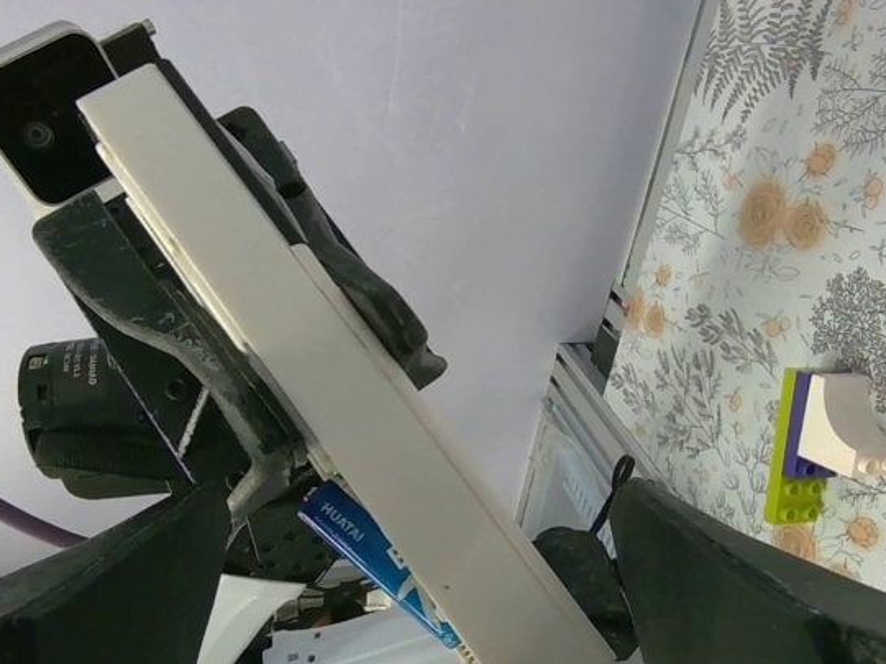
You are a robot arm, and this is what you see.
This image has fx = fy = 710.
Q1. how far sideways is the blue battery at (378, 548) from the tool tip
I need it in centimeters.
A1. left 0.8 cm

